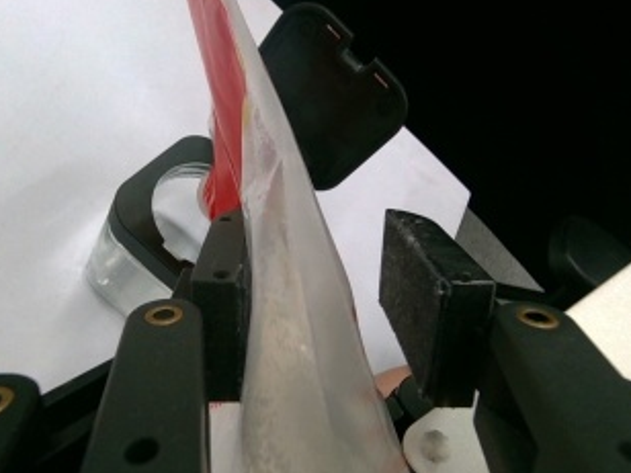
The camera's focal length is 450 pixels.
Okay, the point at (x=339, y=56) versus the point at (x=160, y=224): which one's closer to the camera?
the point at (x=339, y=56)
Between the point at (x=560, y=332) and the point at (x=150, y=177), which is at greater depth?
the point at (x=150, y=177)
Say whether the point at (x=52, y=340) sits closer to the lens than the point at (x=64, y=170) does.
yep
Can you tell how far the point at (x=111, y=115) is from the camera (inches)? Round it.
12 inches
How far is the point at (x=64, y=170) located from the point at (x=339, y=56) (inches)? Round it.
7 inches
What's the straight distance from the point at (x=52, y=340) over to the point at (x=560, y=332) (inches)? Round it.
9 inches
